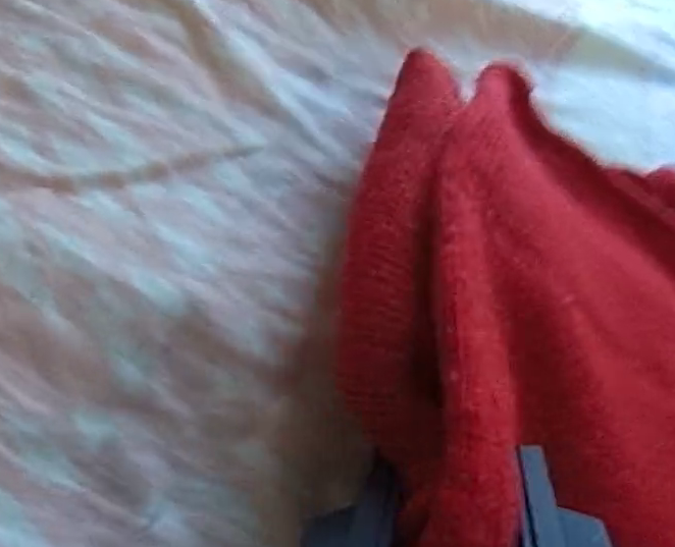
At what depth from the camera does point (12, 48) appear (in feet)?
0.498

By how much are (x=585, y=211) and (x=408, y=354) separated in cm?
12.1

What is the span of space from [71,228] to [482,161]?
0.350ft

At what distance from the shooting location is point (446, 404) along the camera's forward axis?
0.104 metres

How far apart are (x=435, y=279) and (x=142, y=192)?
73 mm

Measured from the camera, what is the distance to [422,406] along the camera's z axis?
112 mm

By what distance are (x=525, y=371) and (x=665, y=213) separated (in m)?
0.129

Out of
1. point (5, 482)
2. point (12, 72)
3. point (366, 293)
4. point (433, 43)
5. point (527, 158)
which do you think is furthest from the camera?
point (433, 43)

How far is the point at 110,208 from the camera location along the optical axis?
0.455 feet

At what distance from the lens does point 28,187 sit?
5.16 inches

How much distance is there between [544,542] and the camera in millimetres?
82

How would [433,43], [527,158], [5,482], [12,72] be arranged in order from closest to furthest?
[5,482]
[12,72]
[527,158]
[433,43]

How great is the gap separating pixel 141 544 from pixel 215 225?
0.254 feet

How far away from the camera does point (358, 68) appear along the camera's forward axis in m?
0.220

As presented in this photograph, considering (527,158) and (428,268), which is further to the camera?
(527,158)

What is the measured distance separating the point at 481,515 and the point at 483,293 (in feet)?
0.174

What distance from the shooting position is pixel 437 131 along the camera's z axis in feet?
0.543

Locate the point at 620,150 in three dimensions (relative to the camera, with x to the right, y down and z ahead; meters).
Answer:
(0.140, -0.064, 0.289)

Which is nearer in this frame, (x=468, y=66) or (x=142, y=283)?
(x=142, y=283)

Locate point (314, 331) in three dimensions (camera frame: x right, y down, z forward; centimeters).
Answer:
(-0.5, 1.3, 14.6)

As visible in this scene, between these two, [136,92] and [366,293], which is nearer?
[366,293]

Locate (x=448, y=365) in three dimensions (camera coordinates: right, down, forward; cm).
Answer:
(2.0, 1.6, 11.0)

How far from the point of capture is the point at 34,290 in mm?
119
